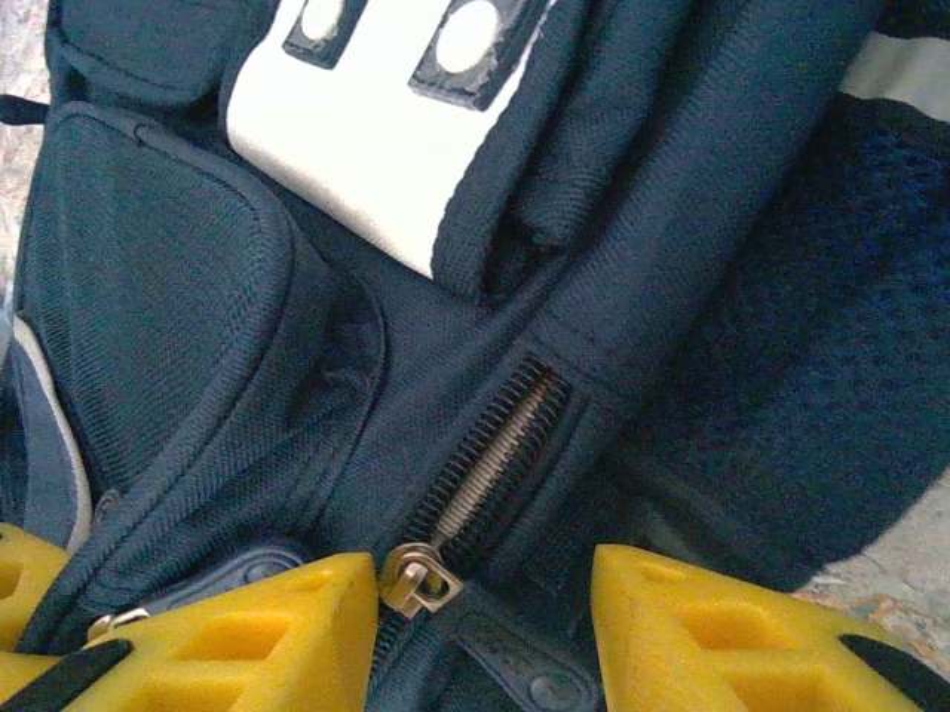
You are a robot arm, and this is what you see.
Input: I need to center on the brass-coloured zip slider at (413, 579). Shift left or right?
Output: left
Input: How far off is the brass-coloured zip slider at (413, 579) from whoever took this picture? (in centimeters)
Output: 9.5
